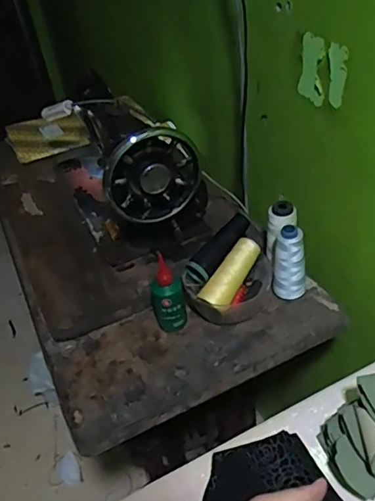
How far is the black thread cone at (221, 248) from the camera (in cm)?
73.5
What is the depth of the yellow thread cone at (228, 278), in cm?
70.6
